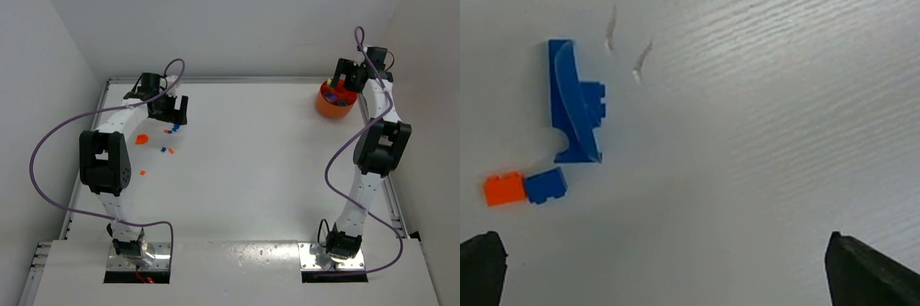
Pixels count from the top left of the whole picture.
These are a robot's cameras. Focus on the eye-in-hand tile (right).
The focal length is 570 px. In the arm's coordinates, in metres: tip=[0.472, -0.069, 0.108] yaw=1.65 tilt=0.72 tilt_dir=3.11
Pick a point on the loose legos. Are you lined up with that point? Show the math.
Loose legos: at (545, 184)
Spot straight below the gripper: (650, 187)
Error right in the picture ≈ -0.043 m
Error up in the picture ≈ 0.003 m
Picture right, in the arm's axes = (cos(yaw), sin(yaw)) = (cos(1.65), sin(1.65)) = (-0.079, 0.997)
Picture up, in the arm's axes = (-sin(yaw), cos(yaw)) = (-0.997, -0.079)
Move = error right × picture right + error up × picture up = -0.043 × (-0.079, 0.997) + 0.003 × (-0.997, -0.079) = (0.000, -0.043) m
Target = tip + move = (0.472, -0.069) + (0.000, -0.043) = (0.472, -0.112) m
Length of the move = √(0.000² + (-0.043)²) = 0.043 m
Lined up (within 0.02 m)? 0.043 ≥ 0.02, so no
